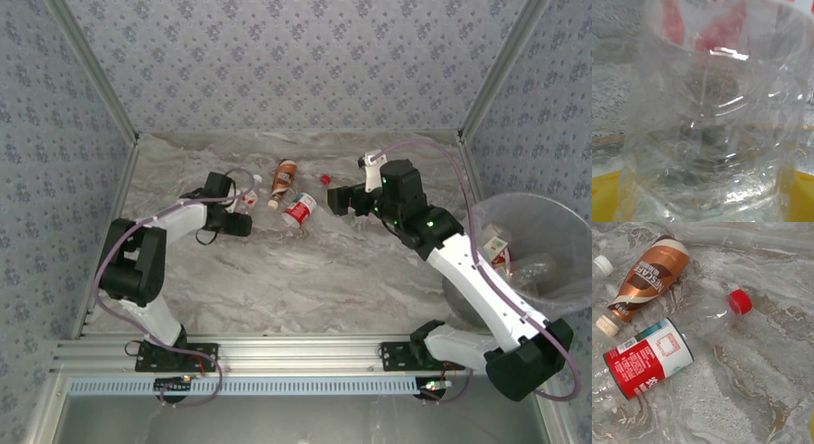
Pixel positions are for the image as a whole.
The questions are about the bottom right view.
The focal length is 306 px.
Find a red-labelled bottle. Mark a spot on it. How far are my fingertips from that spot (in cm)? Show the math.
Where the fingertips would meet: at (661, 417), depth ≈ 9.3 cm
Red-labelled bottle: at (645, 363), depth ≈ 34.4 cm
Ahead = object depth − fingertip depth = 34.4 − 9.3 = 25.1 cm
Right of the fingertips ≈ -1.5 cm
Down from the fingertips ≈ 3.3 cm
Total distance = √(ahead² + right² + down²) = √(25.1² + (-1.5)² + 3.3²) = 25.4 cm
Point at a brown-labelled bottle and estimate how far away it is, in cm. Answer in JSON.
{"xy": [651, 277], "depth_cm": 41.7}
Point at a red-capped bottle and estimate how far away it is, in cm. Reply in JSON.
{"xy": [719, 313], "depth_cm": 41.5}
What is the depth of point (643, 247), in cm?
52.5
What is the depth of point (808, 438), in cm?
32.0
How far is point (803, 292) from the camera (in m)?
0.42
